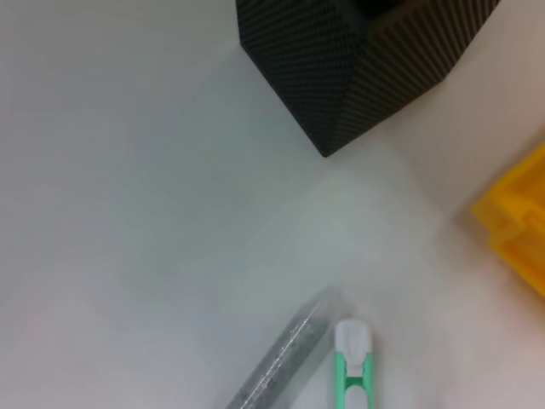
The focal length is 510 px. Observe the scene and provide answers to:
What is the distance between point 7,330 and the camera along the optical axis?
0.726ft

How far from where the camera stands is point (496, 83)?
0.25 metres

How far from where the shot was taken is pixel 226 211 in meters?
0.23

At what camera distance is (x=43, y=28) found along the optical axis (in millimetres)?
255

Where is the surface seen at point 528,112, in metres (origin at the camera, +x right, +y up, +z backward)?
(0.118, 0.044, -0.246)

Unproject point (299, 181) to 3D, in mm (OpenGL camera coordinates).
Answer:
(10, 11, -237)

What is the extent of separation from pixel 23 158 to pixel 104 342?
0.09m

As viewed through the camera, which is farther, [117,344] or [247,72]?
[247,72]

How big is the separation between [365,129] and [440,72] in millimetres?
41

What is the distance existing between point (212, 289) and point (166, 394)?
0.05m

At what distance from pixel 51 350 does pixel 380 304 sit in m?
0.14

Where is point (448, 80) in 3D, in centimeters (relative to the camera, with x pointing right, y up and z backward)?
(8.2, 6.0, -24.9)

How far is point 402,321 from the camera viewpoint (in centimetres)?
22.3

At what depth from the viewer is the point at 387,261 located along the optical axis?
22.9 cm

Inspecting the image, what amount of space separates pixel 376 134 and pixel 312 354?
10.4 cm

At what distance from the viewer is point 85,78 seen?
0.817 ft

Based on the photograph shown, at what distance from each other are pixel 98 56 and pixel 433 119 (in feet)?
0.54

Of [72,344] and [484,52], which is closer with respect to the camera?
[72,344]

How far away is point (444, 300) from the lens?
0.23m

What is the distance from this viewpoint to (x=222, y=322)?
8.76 inches
